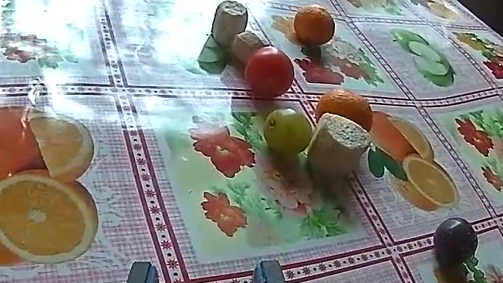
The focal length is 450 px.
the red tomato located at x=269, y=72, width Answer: 3.0 cm.
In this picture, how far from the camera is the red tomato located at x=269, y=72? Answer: 27.4 cm.
